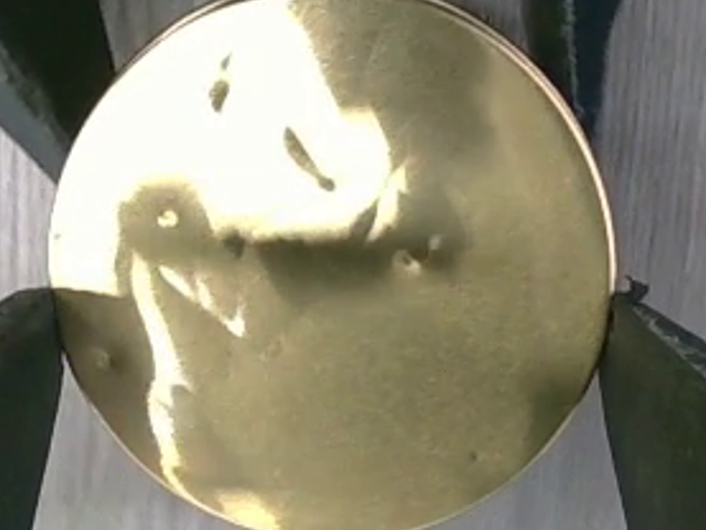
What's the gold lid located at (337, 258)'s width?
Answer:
The estimated width of the gold lid located at (337, 258) is 8.0 cm.
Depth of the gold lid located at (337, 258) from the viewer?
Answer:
Looking through the camera, the gold lid located at (337, 258) is about 14.0 cm away.
